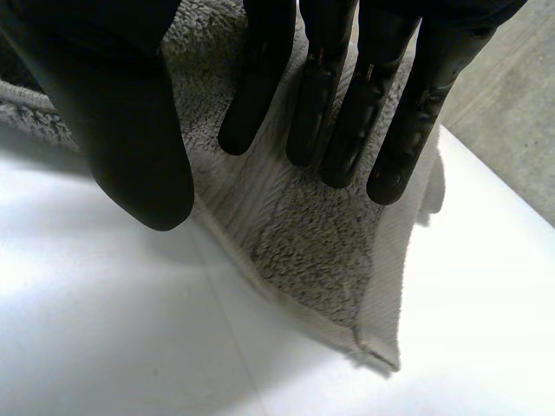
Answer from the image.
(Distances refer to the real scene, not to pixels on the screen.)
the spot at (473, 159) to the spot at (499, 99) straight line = 10.8 cm
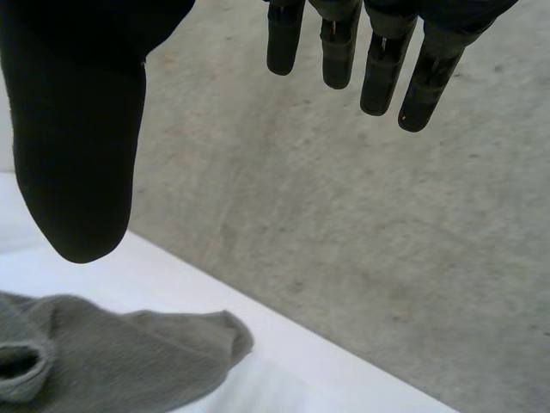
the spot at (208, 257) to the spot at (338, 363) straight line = 34.6 cm
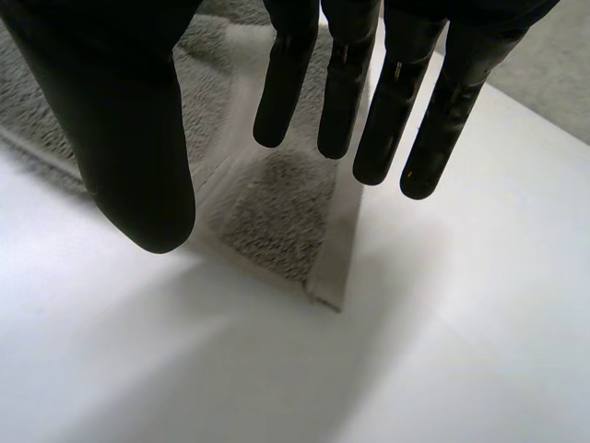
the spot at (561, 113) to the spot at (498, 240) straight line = 31.4 cm
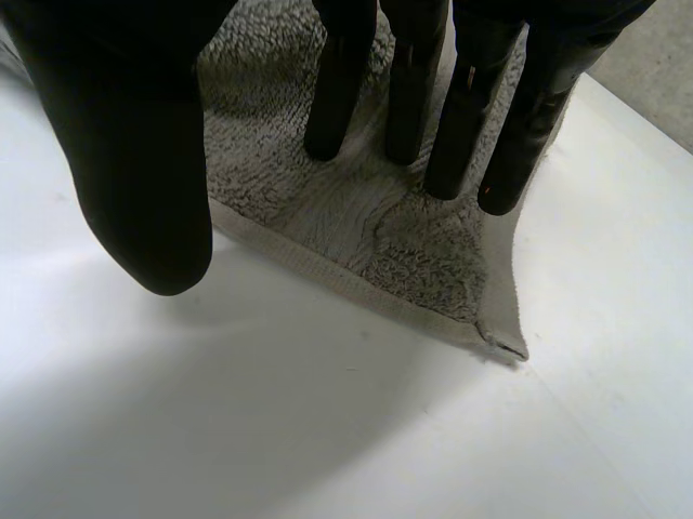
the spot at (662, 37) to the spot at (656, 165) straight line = 18.6 cm
